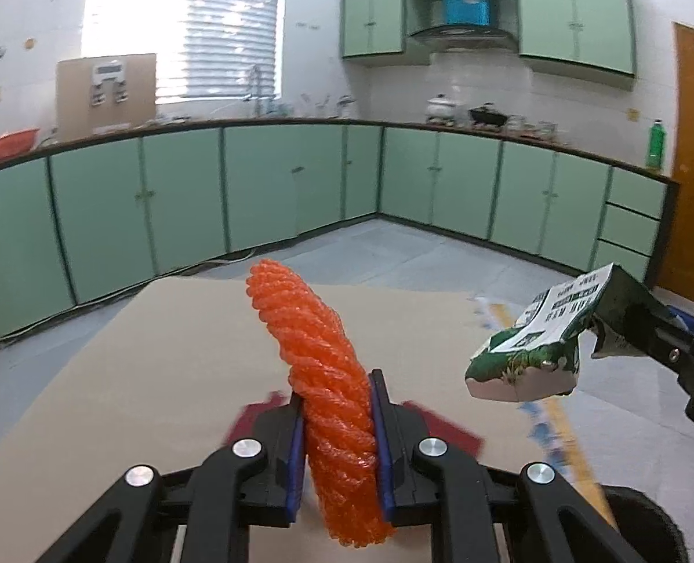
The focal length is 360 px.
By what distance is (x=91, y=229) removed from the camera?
122.7 cm

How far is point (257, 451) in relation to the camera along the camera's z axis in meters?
0.072

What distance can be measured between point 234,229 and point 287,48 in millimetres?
1513

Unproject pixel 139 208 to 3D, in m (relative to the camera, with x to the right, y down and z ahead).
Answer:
(-0.934, -0.333, 1.385)

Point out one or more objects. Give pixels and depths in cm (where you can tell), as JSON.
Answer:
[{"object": "carton", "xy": [529, 351], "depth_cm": 12.3}, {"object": "orange foam net sleeve", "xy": [323, 375]}, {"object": "cardboard-covered table", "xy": [105, 387], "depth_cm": 29.8}]

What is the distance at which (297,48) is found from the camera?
2264 millimetres

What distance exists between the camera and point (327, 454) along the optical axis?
82 millimetres

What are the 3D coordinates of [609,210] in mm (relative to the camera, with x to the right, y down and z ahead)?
(1526, -420, 1626)

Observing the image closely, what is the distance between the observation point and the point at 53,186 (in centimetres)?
103.3

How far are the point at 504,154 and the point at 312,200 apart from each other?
1.253 m

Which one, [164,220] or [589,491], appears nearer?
[589,491]

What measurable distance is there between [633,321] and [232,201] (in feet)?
6.054

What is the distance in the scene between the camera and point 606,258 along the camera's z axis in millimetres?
1714

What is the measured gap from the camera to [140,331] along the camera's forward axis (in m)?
0.399

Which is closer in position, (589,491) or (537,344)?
(537,344)

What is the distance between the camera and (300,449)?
8.0cm

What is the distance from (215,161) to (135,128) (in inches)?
17.66

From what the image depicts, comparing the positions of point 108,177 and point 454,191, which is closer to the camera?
point 108,177
